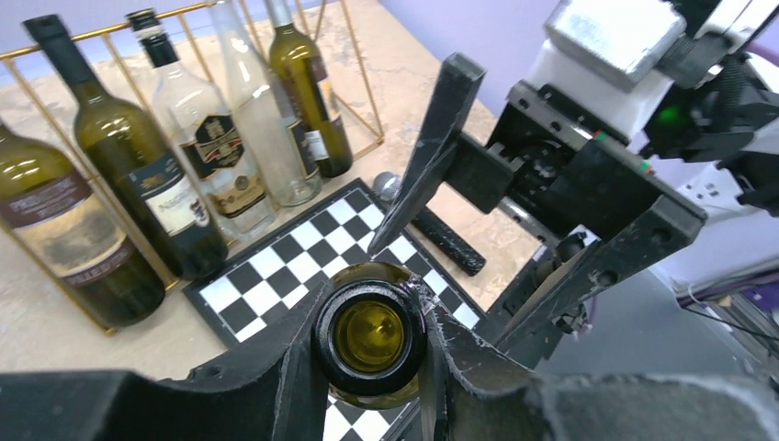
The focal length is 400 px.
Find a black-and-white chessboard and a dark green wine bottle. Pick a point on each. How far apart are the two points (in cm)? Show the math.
Black-and-white chessboard: at (244, 299), depth ≈ 50.5 cm
Dark green wine bottle: at (296, 55), depth ≈ 53.1 cm
Offset in the image plane ≈ 32.9 cm
Depth offset = 53.1 − 50.5 = 2.6 cm
Straight-line distance = √(offset in the image plane² + depth offset²) = √(32.9² + 2.6²) = 33.0 cm
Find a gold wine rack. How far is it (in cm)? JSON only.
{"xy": [366, 147], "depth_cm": 72.1}
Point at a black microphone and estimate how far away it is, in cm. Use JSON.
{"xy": [431, 225], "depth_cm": 64.9}
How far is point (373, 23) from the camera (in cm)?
91.3
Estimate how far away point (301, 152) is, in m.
0.541
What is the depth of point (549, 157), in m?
0.213
